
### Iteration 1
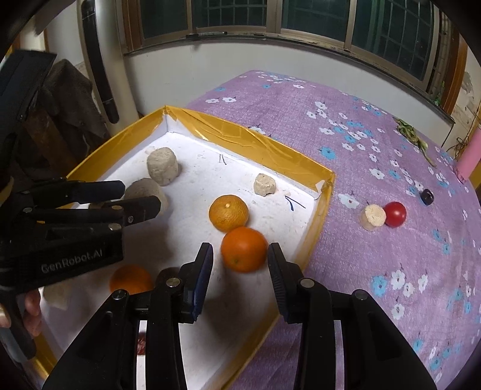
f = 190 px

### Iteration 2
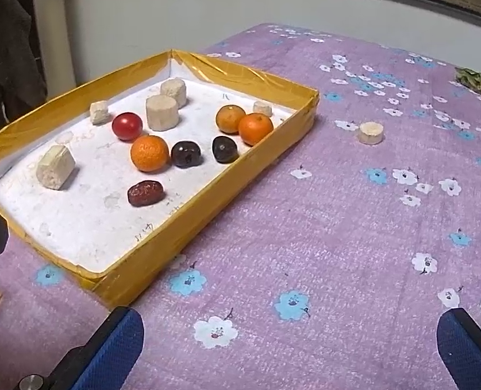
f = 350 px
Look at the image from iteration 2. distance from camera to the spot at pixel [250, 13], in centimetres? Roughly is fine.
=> 139
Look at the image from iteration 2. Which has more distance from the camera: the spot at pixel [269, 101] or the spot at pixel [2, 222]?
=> spot at pixel [269, 101]
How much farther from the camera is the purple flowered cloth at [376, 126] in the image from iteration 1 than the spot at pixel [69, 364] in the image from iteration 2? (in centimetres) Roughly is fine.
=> 24
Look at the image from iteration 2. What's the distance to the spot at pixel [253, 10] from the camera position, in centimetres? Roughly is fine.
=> 138
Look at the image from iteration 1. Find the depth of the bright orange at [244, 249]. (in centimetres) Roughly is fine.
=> 11
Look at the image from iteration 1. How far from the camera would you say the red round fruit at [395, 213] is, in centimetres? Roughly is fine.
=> 15
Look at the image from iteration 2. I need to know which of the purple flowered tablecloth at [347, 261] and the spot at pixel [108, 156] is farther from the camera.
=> spot at pixel [108, 156]
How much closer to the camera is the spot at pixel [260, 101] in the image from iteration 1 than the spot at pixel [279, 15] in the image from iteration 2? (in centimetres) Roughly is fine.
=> 104
